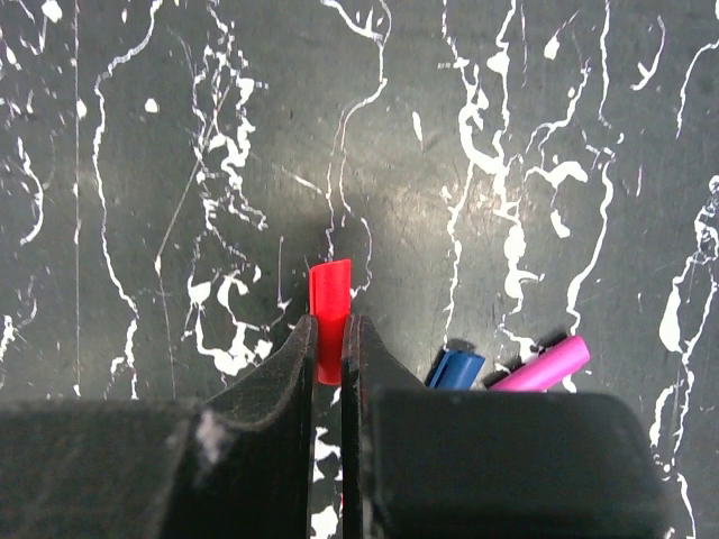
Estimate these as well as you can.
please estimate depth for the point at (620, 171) approximately 6.9 in
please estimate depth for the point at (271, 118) approximately 6.7 in
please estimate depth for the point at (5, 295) approximately 6.9 in
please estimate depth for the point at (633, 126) approximately 6.8 in
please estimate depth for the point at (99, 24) approximately 6.4 in
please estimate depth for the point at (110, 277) approximately 6.9 in
